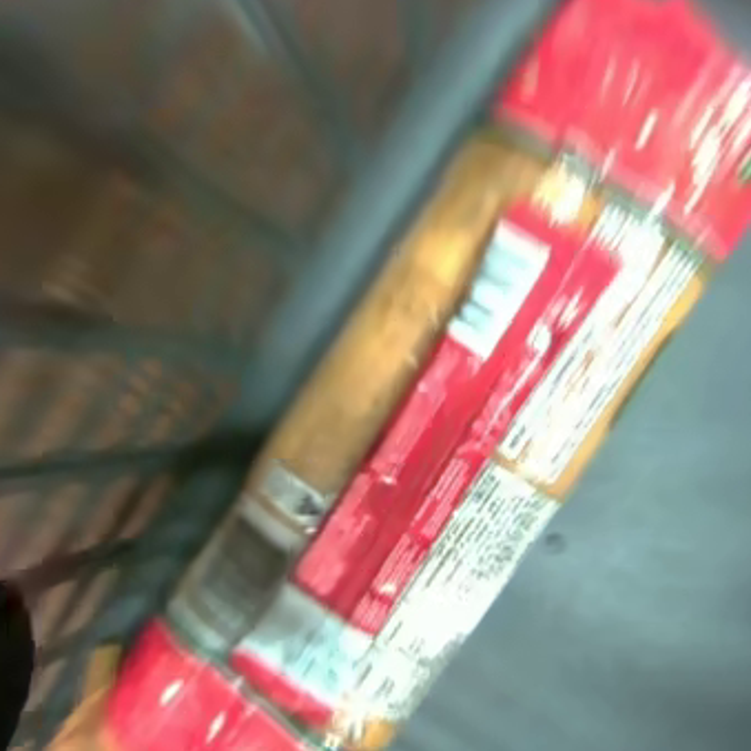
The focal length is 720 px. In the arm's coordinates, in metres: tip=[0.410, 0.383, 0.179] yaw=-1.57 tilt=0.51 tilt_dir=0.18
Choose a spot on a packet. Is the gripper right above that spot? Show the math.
Packet: at (488, 410)
Going straight down, the gripper lands at: (431, 505)
Offset right in the image ≈ 0.015 m
Offset up in the image ≈ 0.027 m
Image right, in the arm's axes = (cos(yaw), sin(yaw)) = (cos(-1.57), sin(-1.57)) = (0.001, -1.000)
Image up, in the arm's axes = (-sin(yaw), cos(yaw)) = (1.000, 0.001)
Move = offset right * image right + offset up * image up = 0.015 * (0.001, -1.000) + 0.027 * (1.000, 0.001) = (0.027, -0.015) m
Target = tip + move = (0.410, 0.383) + (0.027, -0.015) = (0.437, 0.368) m
Length of the move = sqrt(0.027^2 + (-0.015)^2) = 0.031 m
Lined up (within 0.02 m)? 0.031 >= 0.02, so no
